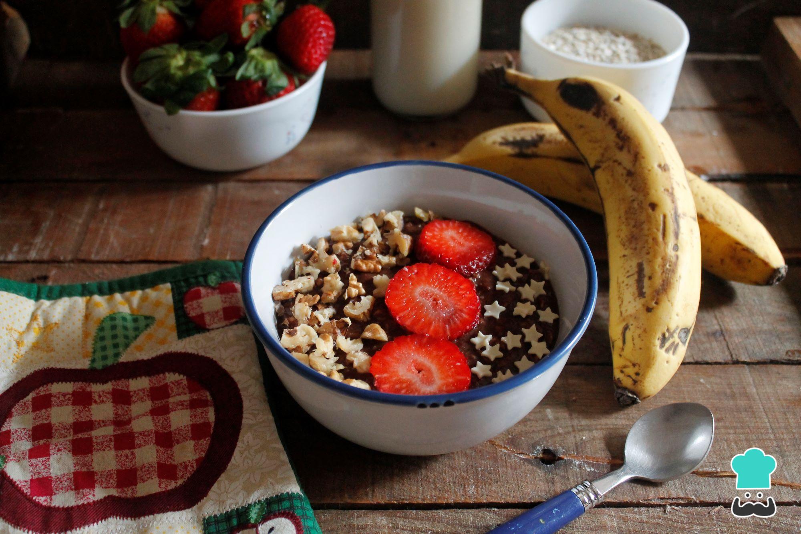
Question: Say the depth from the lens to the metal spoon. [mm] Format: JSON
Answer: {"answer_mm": 391}

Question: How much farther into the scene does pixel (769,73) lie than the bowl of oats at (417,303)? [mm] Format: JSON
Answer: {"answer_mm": 213}

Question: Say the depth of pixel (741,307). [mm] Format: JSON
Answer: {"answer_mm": 457}

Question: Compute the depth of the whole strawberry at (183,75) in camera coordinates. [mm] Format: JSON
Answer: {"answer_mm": 480}

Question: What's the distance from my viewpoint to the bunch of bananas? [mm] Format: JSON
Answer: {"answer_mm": 421}

